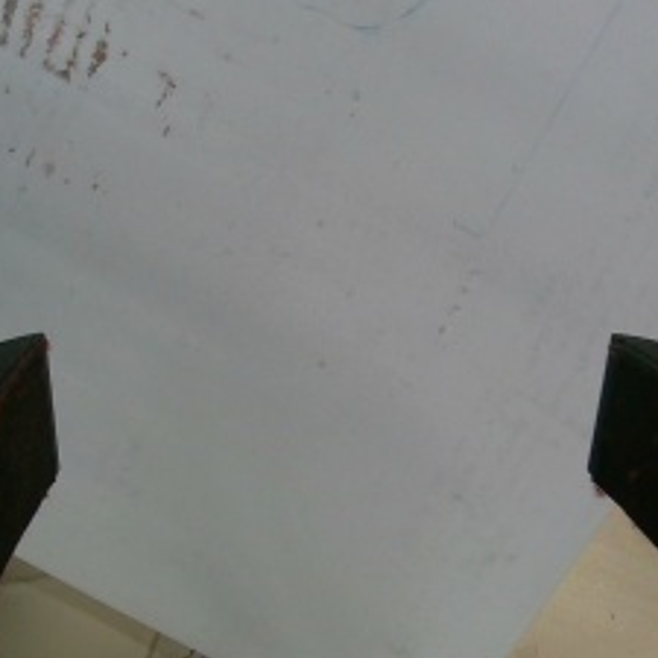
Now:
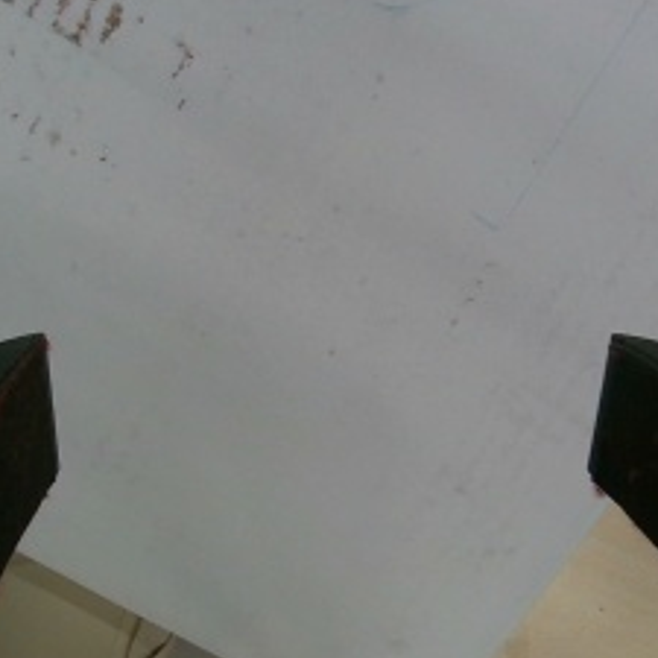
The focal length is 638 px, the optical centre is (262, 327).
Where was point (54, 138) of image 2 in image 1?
[48, 169]
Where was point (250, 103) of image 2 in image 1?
[231, 127]
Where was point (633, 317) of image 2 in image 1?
[623, 319]
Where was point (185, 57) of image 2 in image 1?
[168, 86]
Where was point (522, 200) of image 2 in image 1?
[503, 207]
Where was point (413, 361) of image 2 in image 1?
[403, 369]
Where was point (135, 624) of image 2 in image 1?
[154, 637]
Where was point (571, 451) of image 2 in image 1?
[569, 454]
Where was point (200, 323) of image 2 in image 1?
[193, 339]
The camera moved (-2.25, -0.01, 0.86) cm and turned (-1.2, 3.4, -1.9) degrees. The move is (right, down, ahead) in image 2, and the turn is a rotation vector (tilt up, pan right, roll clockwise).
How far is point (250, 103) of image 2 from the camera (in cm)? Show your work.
In image 1: (231, 127)
Lens distortion: small
Corrected for the turn = (231, 127) rotated by (1.2, -3.4, 1.9) degrees = (200, 110)
Disparity in x = 200 - 250 = -50 px
Pixels from centre = 200 - 262 = -62 px
Depth = (focal length * move right - pixels from centre * move ahead) / disparity = (638 * (-2.25) - (-62) * 0.86) / (-50) = (-1435.5 - (-53.32)) / (-50) = -1382.18 / (-50) = 27.6 cm
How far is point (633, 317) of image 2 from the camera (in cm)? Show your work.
In image 1: (623, 319)
Lens distortion: small
Corrected for the turn = (623, 319) rotated by (1.2, -3.4, 1.9) degrees = (575, 317)
Disparity in x = 575 - 633 = -58 px
Pixels from centre = 575 - 262 = 313 px
Depth = (focal length * move right - pixels from centre * move ahead) / disparity = (638 * (-2.25) - 313 * 0.86) / (-58) = (-1435.5 - 269.18) / (-58) = -1704.68 / (-58) = 29.4 cm
